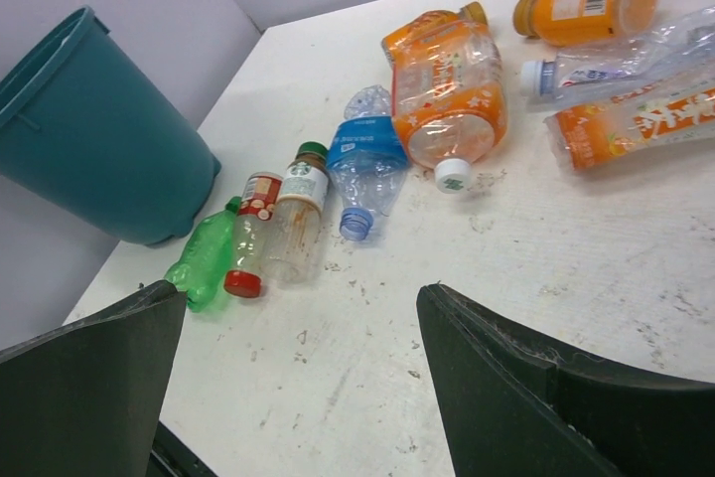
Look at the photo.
Q1. Which sideways error, right or left from the camera's view, does the small white cap at column 452, row 171 have when the gripper is the reference?
[1] right
[2] left
A1. [1] right

Q2. If you numbered the small white cap at column 452, row 171 and the orange bottle at column 569, row 22 from left to right, which would get number 1: the orange bottle at column 569, row 22 or the small white cap at column 452, row 171?
[1] the small white cap
[2] the orange bottle
A2. [1] the small white cap

Q3. To help someone find the green bottle at column 195, row 273, should I tell them to look left of the orange bottle at column 569, row 22 in the image?
[1] yes
[2] no
A3. [1] yes

Q4. With y measured downward from the top of the image, whose center has the higher y number, the small white cap at column 452, row 171 or the green bottle at column 195, row 273?
[1] the green bottle
[2] the small white cap
A4. [1] the green bottle

Q5. Going by the picture, should the green bottle at column 195, row 273 be shifted left or right to make it more off-centre?
[1] left
[2] right
A5. [1] left

